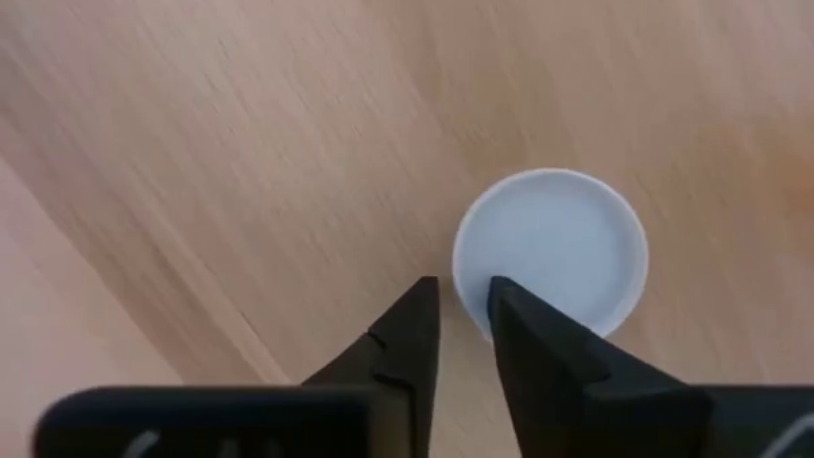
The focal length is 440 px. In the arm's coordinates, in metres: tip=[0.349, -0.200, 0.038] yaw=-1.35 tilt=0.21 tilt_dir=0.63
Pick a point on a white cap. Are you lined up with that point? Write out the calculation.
White cap: pixel (549, 231)
Spot straight below the gripper: (468, 266)
Offset right in the picture ≈ 0.024 m
Offset up in the picture ≈ 0.011 m
Picture right, in the arm's axes = (cos(yaw), sin(yaw)) = (cos(-1.35), sin(-1.35)) = (0.219, -0.976)
Picture up, in the arm's axes = (-sin(yaw), cos(yaw)) = (0.976, 0.219)
Move = offset right × picture right + offset up × picture up = 0.024 × (0.219, -0.976) + 0.011 × (0.976, 0.219) = (0.016, -0.021) m
Target = tip + move = (0.349, -0.200) + (0.016, -0.021) = (0.365, -0.221) m
Distance to move = √(0.016² + (-0.021)²) = 0.026 m
Lined up (within 0.02 m)? 0.026 ≥ 0.02, so no
